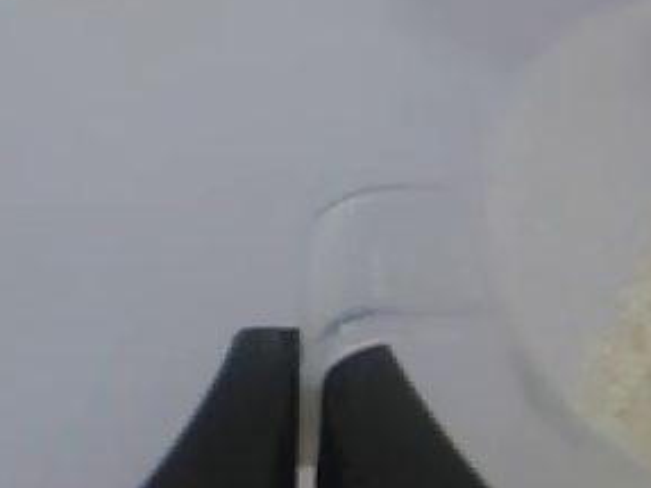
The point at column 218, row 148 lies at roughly 40.5 cm from the camera.
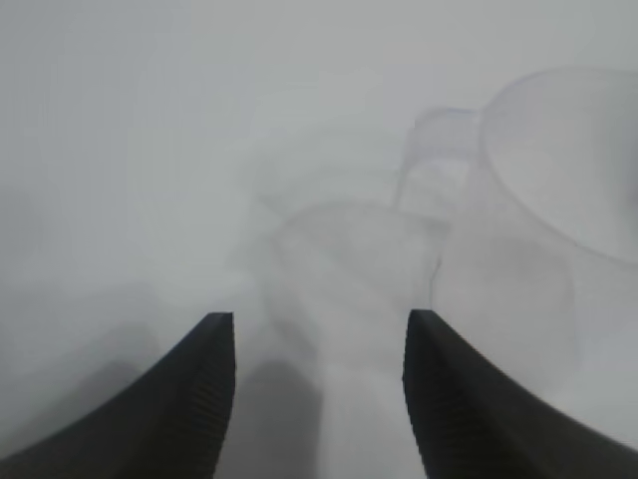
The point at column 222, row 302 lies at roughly 19.8 cm from the camera.
